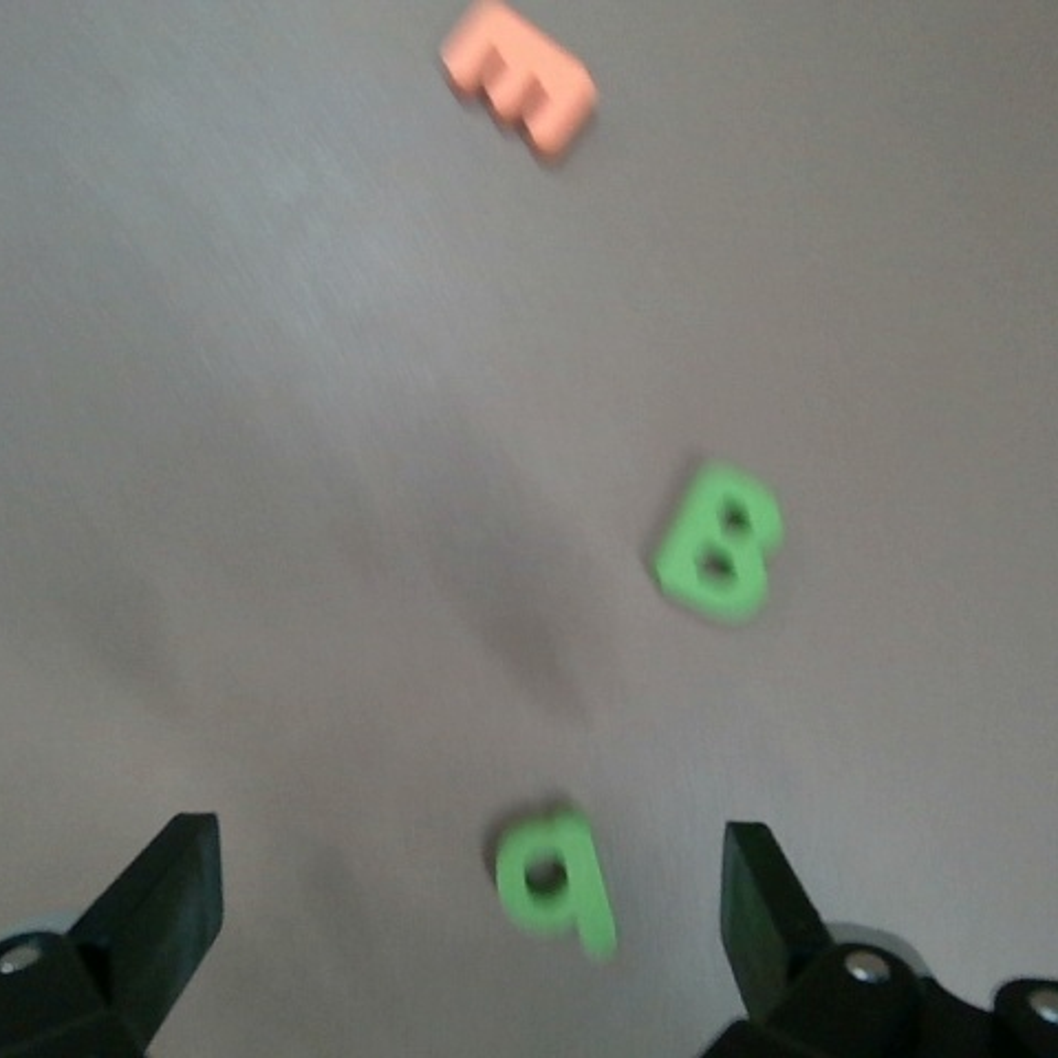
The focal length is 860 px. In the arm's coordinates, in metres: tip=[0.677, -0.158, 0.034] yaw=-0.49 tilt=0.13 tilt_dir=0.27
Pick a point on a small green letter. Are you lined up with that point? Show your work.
Small green letter: at (547, 858)
Where the gripper would land: (468, 801)
Gap right in the picture ≈ 0.018 m
Gap up in the picture ≈ -0.013 m
Picture right, in the arm's axes = (cos(yaw), sin(yaw)) = (cos(-0.49), sin(-0.49)) = (0.882, -0.471)
Picture up, in the arm's axes = (-sin(yaw), cos(yaw)) = (0.471, 0.882)
Move = gap right × picture right + gap up × picture up = 0.018 × (0.882, -0.471) + (-0.013) × (0.471, 0.882) = (0.010, -0.020) m
Target = tip + move = (0.677, -0.158) + (0.010, -0.020) = (0.687, -0.178) m
Length of the move = √(0.010² + (-0.020)²) = 0.022 m
Lined up (within 0.02 m)? 0.022 ≥ 0.02, so no
